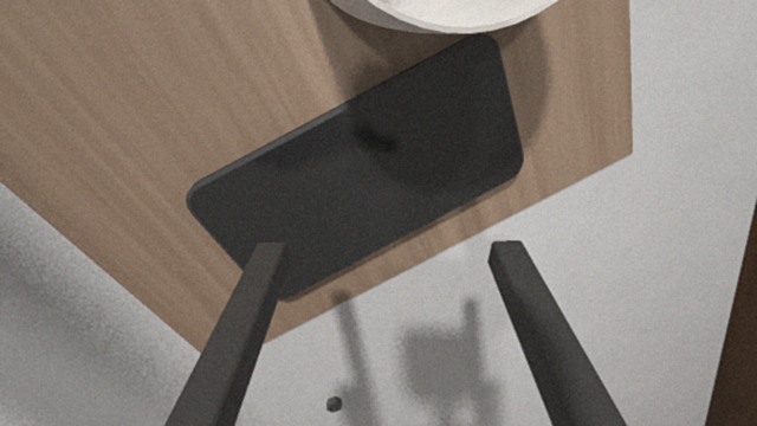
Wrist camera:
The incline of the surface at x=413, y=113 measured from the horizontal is 0°.
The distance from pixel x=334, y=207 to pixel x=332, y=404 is 15.1 centimetres.
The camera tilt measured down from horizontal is 61°.
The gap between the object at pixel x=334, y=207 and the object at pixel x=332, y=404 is 10.1 centimetres.
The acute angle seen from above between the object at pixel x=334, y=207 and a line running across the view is 25°.
